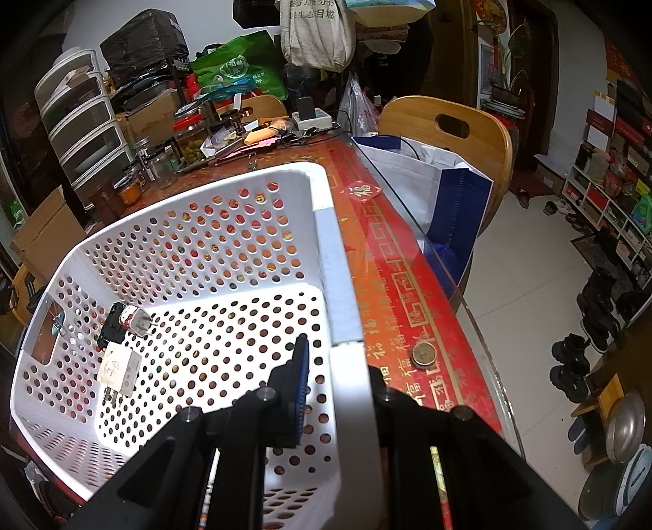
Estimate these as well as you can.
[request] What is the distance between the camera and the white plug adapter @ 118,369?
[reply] Close to 18.3 cm.
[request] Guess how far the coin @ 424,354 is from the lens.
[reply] 19.0 cm or so.
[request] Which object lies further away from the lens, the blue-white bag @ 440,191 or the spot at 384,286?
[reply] That would be the blue-white bag @ 440,191.
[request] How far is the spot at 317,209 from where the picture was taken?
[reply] It's about 12.1 cm away.
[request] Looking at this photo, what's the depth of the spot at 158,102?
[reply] 69.1 cm, roughly.
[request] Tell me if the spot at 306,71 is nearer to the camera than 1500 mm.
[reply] Yes.
